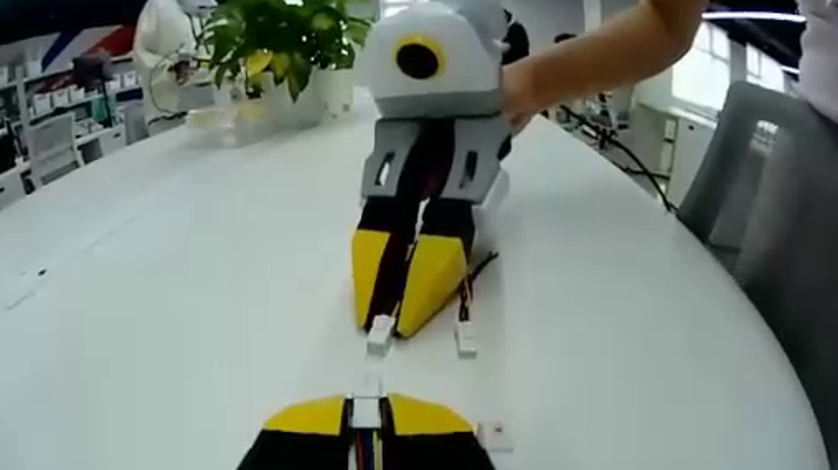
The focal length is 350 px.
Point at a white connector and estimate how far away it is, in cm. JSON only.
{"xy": [380, 337], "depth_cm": 15.3}
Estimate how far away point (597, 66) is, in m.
0.23
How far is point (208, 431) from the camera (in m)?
0.11
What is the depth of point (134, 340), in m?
0.16
